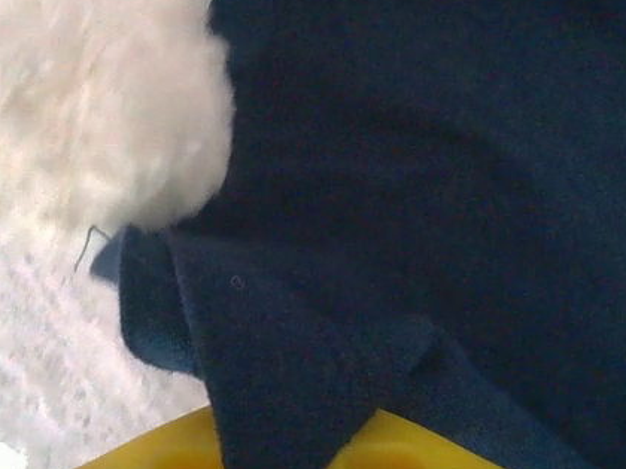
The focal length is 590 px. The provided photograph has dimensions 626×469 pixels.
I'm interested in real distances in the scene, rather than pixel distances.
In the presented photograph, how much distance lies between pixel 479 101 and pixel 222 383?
17.8 cm

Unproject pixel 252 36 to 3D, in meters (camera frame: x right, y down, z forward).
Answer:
(-0.022, -0.072, 0.209)

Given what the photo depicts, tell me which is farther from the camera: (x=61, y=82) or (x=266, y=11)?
(x=266, y=11)

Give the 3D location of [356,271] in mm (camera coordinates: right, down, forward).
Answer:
(16, 13, 217)

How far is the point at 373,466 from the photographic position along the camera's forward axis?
0.239 ft

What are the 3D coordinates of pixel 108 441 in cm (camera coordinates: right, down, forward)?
(-7.4, 7.5, 21.1)

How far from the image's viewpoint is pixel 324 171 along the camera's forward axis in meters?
0.217

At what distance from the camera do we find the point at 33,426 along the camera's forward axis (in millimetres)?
207

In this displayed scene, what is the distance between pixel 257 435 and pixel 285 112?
0.515ft

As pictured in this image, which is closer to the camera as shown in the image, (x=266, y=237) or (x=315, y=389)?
(x=315, y=389)

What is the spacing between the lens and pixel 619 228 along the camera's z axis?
0.233 meters

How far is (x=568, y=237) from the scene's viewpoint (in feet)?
0.752

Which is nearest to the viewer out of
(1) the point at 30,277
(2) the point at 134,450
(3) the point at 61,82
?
(2) the point at 134,450

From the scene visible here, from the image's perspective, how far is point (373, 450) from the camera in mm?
73

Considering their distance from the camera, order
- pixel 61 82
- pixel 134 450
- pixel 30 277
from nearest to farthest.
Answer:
pixel 134 450
pixel 61 82
pixel 30 277

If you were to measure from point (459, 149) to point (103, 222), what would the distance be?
5.89 inches

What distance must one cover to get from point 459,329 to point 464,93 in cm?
8.9

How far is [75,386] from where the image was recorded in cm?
20.8

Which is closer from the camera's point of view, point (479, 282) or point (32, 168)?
point (32, 168)

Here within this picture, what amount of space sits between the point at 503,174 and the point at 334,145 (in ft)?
0.215

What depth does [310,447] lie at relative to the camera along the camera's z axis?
2.83 inches

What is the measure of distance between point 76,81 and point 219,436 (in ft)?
0.231

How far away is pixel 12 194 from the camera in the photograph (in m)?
0.108
